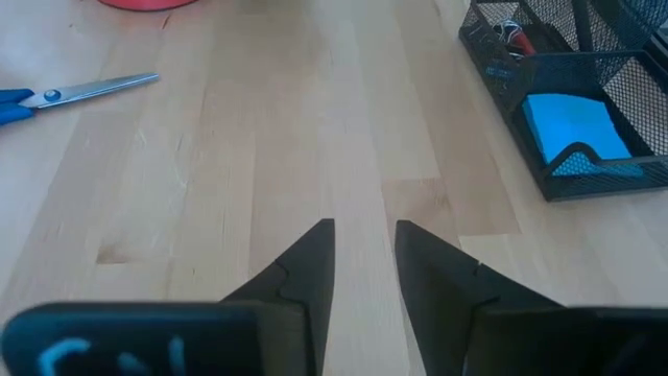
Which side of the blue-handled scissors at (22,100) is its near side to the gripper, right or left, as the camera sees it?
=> Right
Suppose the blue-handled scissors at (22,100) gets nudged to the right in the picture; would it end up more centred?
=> Yes
